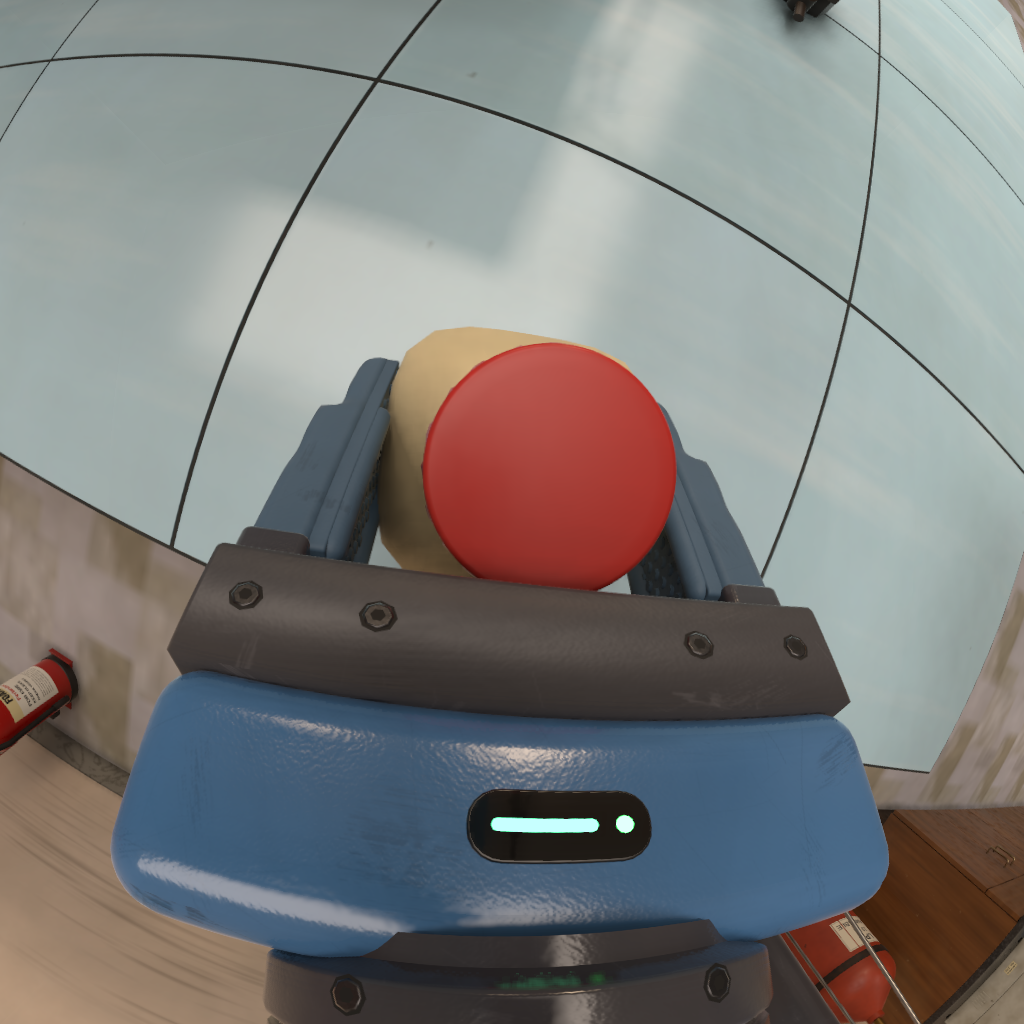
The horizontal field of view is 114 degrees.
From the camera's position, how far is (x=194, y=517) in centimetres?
24.5

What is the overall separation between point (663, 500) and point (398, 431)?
2.57 inches

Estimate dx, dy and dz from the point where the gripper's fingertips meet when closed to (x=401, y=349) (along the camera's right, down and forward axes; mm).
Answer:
(-56, -54, 96)

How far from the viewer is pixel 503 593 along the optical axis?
6.8cm

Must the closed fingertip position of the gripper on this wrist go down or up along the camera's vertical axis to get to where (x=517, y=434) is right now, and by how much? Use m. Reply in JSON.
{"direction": "down", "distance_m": 0.017}

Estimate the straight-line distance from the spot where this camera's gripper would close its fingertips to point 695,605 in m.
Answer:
0.093

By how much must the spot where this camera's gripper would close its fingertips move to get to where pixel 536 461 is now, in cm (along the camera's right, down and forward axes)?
(0.4, 2.1, -7.7)

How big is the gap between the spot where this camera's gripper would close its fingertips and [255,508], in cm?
16.9

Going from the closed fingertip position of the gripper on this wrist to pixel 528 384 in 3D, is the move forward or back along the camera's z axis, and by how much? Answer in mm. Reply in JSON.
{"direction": "back", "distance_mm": 79}

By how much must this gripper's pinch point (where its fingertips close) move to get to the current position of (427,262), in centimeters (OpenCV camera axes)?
(-4.4, -10.1, 9.1)

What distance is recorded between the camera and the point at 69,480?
0.761 feet

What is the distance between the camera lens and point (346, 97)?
22.2 cm

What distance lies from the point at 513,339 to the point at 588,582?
2.59 inches

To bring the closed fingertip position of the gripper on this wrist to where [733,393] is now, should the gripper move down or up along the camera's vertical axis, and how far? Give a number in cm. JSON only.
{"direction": "up", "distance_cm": 3.9}

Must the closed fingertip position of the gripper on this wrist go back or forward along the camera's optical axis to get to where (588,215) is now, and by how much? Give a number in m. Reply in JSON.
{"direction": "forward", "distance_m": 0.096}

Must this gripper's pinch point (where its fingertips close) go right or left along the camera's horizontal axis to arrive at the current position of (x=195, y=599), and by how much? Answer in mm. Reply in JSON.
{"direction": "left", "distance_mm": 40}

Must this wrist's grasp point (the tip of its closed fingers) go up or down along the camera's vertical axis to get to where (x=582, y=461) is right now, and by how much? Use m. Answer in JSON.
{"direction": "down", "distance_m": 0.021}

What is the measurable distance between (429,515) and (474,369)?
22mm

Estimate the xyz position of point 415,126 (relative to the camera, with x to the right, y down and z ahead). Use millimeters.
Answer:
(-54, -218, 230)

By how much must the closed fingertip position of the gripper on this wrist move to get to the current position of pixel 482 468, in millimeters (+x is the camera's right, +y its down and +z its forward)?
(-4, 22, -78)
